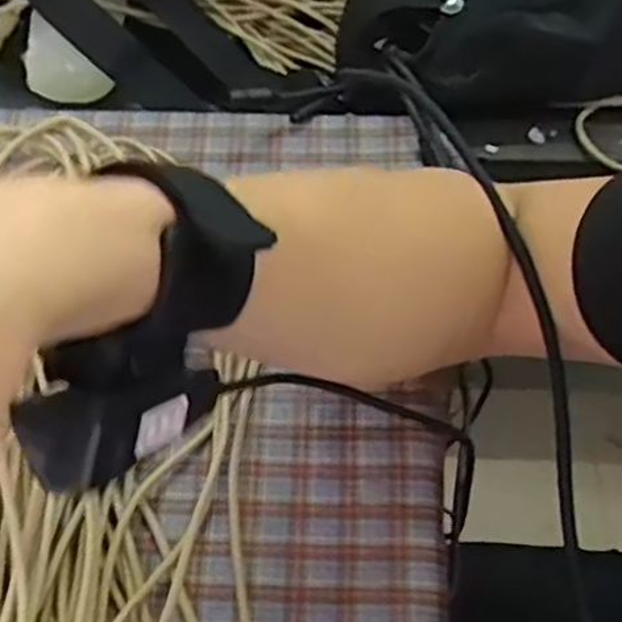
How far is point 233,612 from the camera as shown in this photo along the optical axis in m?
0.362

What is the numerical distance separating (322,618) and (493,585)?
0.627ft

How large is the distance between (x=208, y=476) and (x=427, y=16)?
33.6 cm

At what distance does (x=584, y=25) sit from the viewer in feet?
1.848

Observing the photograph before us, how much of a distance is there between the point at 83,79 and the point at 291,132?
0.505 feet

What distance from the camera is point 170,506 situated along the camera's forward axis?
392 mm

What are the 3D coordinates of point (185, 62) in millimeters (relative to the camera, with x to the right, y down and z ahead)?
(-85, -165, 572)

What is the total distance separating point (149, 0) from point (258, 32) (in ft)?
0.253

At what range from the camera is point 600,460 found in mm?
1230

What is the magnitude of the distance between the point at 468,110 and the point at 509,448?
79.5 centimetres

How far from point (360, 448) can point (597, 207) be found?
15.9cm

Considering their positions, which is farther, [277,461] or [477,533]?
[477,533]

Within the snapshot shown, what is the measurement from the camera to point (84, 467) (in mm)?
233

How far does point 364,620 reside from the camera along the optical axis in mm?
360

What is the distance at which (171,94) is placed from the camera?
570 mm

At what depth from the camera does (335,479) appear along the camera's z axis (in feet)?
1.309

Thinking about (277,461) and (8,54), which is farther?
(8,54)

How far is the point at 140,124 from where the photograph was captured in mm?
523

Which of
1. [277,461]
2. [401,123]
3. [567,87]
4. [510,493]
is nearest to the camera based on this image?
[277,461]

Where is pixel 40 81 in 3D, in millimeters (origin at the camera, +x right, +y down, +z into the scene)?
(-181, -153, 567)

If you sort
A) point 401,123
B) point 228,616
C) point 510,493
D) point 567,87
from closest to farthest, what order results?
point 228,616, point 401,123, point 567,87, point 510,493

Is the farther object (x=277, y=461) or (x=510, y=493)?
(x=510, y=493)

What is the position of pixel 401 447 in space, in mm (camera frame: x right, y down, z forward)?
(45, 68, 405)
